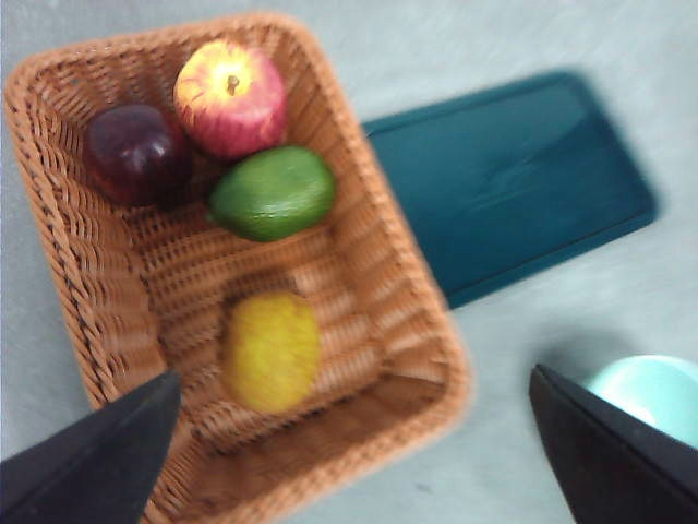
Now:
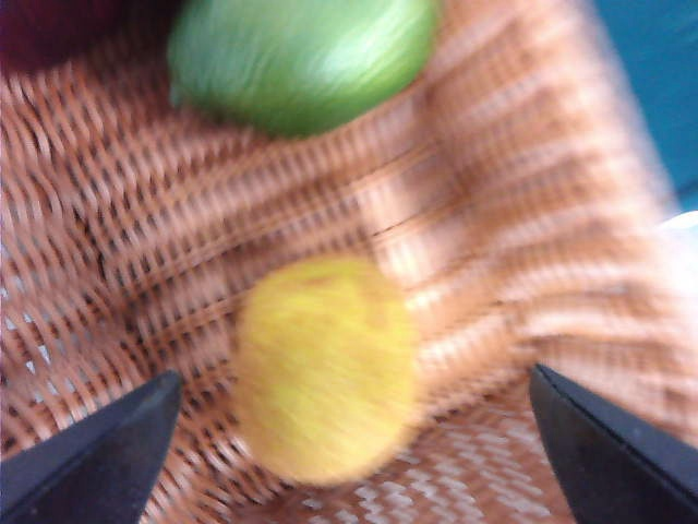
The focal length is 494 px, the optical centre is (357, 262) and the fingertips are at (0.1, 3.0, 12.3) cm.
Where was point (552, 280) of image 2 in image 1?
[394, 318]
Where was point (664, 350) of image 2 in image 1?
[440, 341]
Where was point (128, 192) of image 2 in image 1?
[171, 267]
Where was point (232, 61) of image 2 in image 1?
[240, 202]
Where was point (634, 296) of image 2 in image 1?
[426, 314]
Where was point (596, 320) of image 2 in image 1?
[413, 335]
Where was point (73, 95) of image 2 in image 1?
[150, 217]
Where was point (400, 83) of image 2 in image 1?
[316, 218]
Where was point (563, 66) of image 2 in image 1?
[388, 211]
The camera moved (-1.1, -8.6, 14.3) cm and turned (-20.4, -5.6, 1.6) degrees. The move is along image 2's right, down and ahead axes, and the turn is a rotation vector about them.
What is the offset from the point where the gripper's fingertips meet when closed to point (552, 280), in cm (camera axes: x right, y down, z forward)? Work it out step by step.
Match in image 1: (394, 318)
Lens distortion: small
With the camera's turn undone = (394, 318) rotated by (20.4, 5.6, -1.6) degrees = (444, 137)
Parallax in y = 137 - 280 = -143 px
Pixels from centre = 137 - 262 = -125 px
Depth = (focal length × move down - pixels from centre × move ahead) / parallax = (494 × (-8.6) - (-125) × 14.3) / (-143) = (-4248.4 - (-1787.5)) / (-143) = -2460.9 / (-143) = 17.2 cm
Right of the camera = (x - centre x) × depth / focal length = (552 - 357) × 17.2 / 494 = 6.8 cm
Down from the camera = (y - centre y) × depth / focal length = (280 - 262) × 17.2 / 494 = 0.6 cm
Offset = (right, down, depth) - fingertips = (6.8, 0.6, 17.2) - (0.1, 3.0, 12.3) = (6.7, -2.4, 4.9) cm
Between the fingers? no
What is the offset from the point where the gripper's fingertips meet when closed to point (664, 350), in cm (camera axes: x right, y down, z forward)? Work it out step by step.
Match in image 1: (440, 341)
Lens distortion: small
With the camera's turn undone = (440, 341) rotated by (20.4, 5.6, -1.6) degrees = (492, 160)
Parallax in y = 160 - 350 = -190 px
Pixels from centre = 160 - 262 = -102 px
Depth = (focal length × move down - pixels from centre × move ahead) / parallax = (494 × (-8.6) - (-102) × 14.3) / (-190) = (-4248.4 - (-1458.6)) / (-190) = -2789.8 / (-190) = 14.7 cm
Right of the camera = (x - centre x) × depth / focal length = (664 - 357) × 14.7 / 494 = 9.1 cm
Down from the camera = (y - centre y) × depth / focal length = (350 - 262) × 14.7 / 494 = 2.6 cm
Offset = (right, down, depth) - fingertips = (9.1, 2.6, 14.7) - (0.1, 3.0, 12.3) = (9.0, -0.4, 2.4) cm
Between the fingers? no
